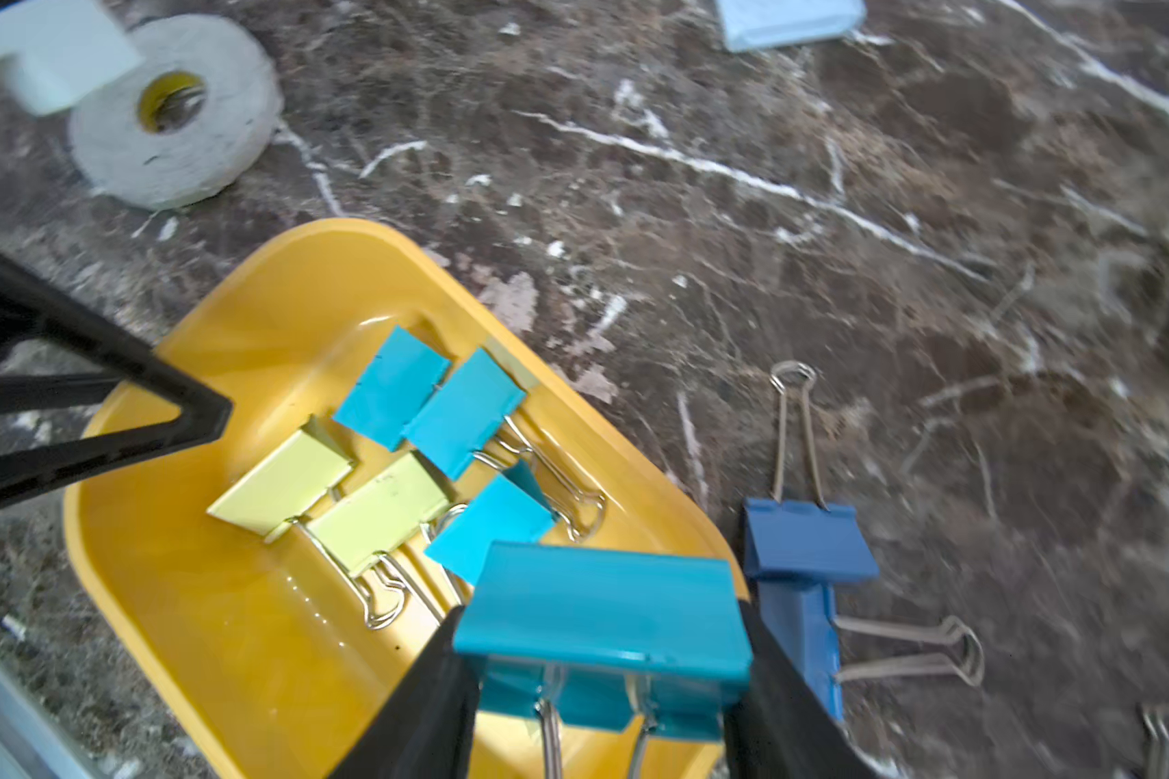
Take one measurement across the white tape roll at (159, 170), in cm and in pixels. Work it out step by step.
Physical span ≈ 12.0 cm
Edge pixels: (118, 197), (243, 29)
Span in the image = sqrt((243 - 118)^2 + (197 - 29)^2) = 209 px
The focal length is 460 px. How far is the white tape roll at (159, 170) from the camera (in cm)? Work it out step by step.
Depth = focal length * physical span / span in the image = 460 * 12.0 / 209 = 26.4 cm
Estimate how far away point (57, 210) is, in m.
0.27
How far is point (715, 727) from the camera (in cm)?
8.5
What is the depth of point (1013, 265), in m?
0.25
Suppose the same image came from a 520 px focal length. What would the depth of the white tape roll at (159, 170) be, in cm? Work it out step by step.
Depth = focal length * physical span / span in the image = 520 * 12.0 / 209 = 29.9 cm
